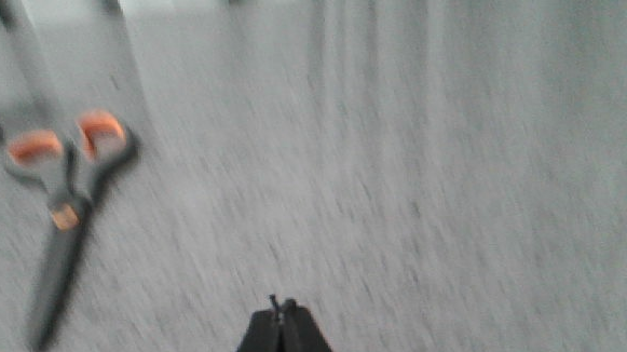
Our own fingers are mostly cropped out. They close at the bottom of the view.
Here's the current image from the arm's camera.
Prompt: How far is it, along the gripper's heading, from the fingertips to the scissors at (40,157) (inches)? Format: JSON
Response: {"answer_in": 9.4}

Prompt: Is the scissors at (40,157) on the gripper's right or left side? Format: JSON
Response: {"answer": "left"}

